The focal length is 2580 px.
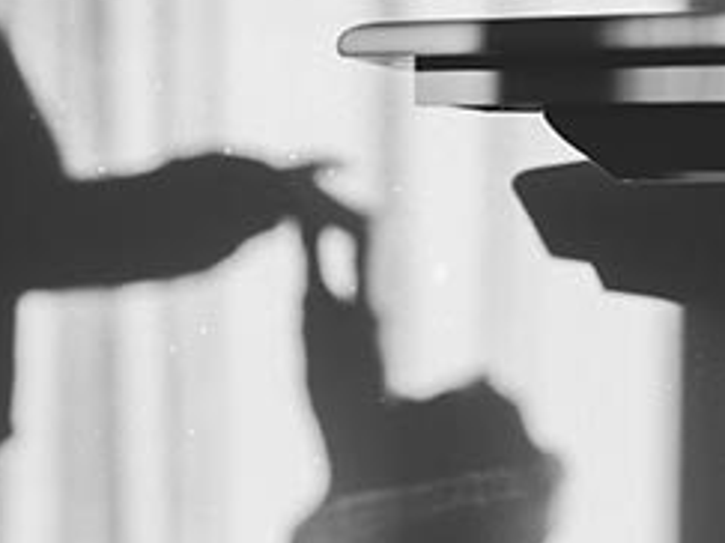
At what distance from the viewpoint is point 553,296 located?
3119 mm

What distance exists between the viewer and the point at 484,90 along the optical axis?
215cm

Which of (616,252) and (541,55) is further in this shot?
(616,252)

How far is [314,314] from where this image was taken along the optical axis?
10.3 feet

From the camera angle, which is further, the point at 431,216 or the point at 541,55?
the point at 431,216

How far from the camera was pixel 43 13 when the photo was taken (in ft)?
10.4

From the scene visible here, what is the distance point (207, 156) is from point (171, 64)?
0.12 m

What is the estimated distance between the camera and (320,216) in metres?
3.14

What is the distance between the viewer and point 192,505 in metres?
3.16

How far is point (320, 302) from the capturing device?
314 cm

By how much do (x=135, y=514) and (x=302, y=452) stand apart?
217 millimetres

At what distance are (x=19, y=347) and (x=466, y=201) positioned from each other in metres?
0.58

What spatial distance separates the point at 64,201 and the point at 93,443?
11.7 inches

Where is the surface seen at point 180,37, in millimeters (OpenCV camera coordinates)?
(-221, -285, 3149)

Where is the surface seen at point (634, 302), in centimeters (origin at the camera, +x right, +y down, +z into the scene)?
(33, 4, 312)

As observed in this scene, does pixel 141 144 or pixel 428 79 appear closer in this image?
pixel 428 79

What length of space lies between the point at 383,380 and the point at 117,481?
35cm

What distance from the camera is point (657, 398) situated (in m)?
3.12

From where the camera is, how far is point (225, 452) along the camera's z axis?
124 inches

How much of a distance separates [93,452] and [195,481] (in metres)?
0.13

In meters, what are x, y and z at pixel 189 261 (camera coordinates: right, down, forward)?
(-0.21, -0.01, 3.15)
